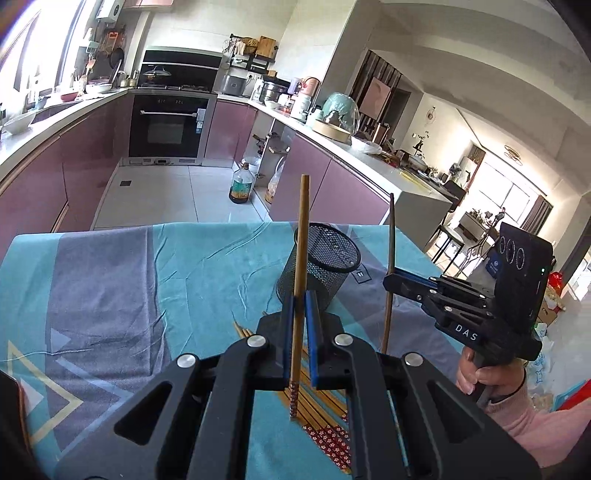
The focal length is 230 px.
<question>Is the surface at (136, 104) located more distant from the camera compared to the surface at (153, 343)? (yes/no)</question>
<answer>Yes.</answer>
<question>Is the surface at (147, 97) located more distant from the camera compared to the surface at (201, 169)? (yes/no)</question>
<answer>No.</answer>
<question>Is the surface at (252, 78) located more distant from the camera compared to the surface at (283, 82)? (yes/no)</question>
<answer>Yes.</answer>
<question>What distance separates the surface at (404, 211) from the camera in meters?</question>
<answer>0.77</answer>
